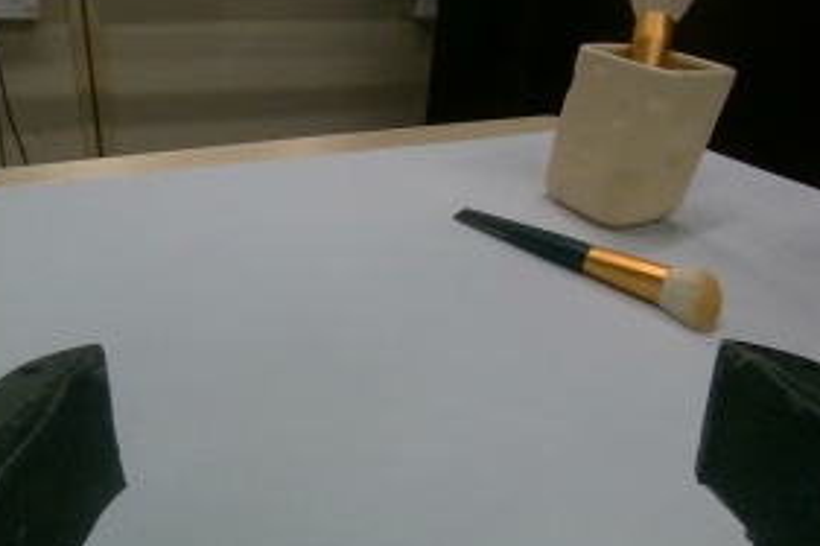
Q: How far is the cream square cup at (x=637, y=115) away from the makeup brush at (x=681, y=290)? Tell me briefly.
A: Best guess: 12.7 centimeters.
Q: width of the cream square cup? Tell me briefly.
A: About 9.9 centimeters, judging by the image.
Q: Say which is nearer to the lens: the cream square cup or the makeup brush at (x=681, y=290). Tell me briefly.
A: It's the makeup brush.
